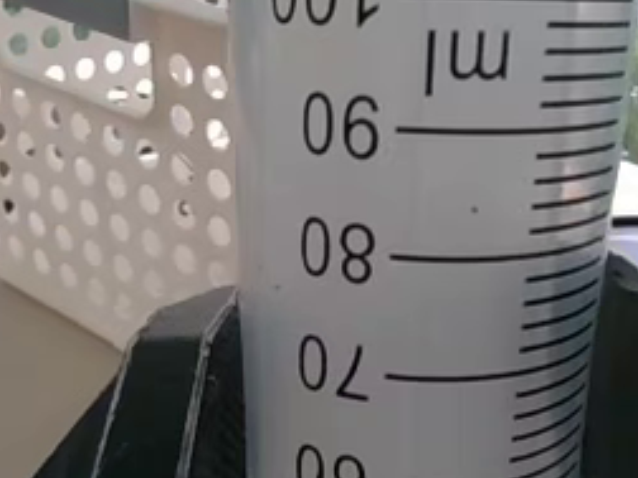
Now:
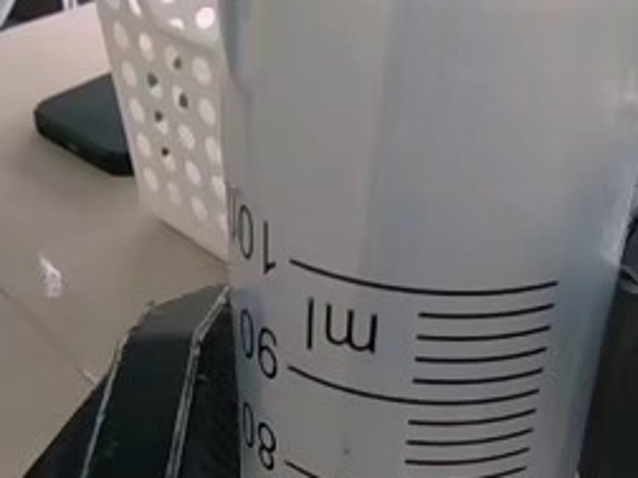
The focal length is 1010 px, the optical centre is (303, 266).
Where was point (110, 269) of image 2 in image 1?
out of view
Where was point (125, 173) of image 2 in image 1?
out of view
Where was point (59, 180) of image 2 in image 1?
out of view
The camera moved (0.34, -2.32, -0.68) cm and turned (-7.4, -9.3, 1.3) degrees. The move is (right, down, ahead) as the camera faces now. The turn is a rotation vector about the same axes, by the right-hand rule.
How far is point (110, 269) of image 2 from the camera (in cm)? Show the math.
Match in image 1: out of view, so can't triangulate
Depth by eye ≈ 36.3 cm
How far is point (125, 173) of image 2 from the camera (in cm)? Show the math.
Match in image 1: out of view, so can't triangulate
Depth by eye ≈ 40.9 cm
